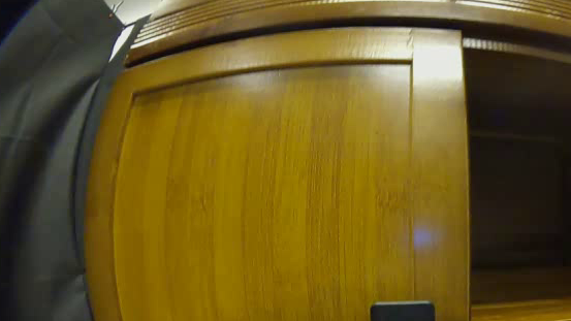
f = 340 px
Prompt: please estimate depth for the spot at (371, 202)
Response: Depth: 17.0 cm.

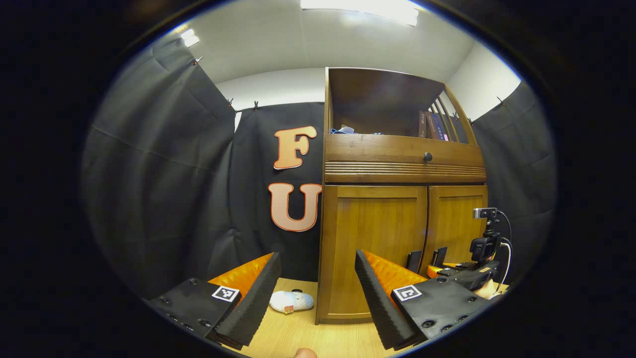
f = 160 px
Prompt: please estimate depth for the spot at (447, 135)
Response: Depth: 50.3 cm.

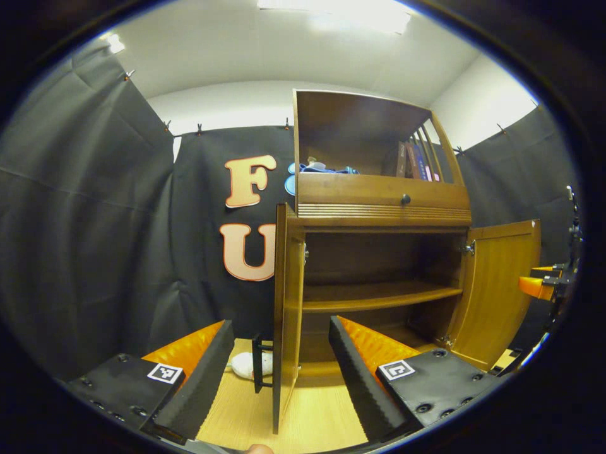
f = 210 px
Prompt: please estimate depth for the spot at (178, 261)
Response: Depth: 82.3 cm.

